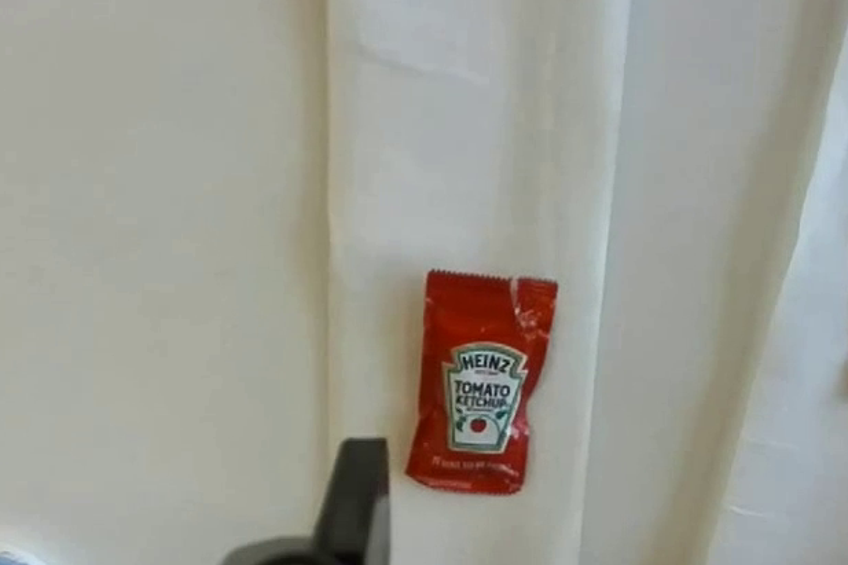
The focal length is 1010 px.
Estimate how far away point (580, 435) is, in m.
0.316
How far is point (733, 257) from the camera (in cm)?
29.9
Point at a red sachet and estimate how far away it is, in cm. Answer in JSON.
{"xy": [488, 312], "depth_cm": 29.9}
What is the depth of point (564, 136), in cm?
28.7
